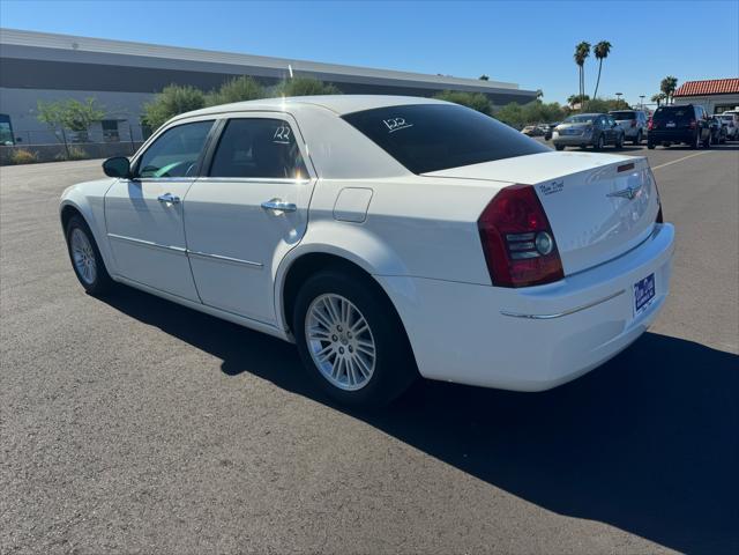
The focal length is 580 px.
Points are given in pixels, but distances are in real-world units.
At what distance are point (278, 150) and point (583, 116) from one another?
22.5 m

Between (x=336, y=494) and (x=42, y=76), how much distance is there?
56.4 m

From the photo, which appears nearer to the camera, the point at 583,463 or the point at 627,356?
the point at 583,463

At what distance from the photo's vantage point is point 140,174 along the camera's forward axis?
15.5 feet

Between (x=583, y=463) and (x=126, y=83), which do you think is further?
(x=126, y=83)

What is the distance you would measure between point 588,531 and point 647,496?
1.25 feet

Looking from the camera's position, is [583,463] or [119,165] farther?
[119,165]

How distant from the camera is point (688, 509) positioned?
244 cm

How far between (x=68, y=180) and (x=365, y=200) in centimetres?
1917

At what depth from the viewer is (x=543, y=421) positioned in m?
3.19

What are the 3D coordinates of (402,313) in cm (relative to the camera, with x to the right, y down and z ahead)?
(17, 18, 290)

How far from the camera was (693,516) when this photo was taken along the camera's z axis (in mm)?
2396

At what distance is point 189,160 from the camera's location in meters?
4.30

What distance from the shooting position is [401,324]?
9.89ft

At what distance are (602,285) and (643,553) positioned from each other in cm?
114

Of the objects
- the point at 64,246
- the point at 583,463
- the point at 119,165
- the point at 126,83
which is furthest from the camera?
the point at 126,83

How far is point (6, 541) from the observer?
7.86 feet

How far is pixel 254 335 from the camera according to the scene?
4629mm

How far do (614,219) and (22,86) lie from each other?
183ft

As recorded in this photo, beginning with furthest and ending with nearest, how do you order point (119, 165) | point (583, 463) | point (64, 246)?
point (64, 246) → point (119, 165) → point (583, 463)

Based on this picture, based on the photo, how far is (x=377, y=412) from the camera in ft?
11.0

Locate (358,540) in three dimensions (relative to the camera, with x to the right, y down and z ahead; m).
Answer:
(-0.04, 1.07, 2.34)

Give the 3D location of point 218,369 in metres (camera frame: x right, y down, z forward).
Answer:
(-1.05, 0.64, 3.99)
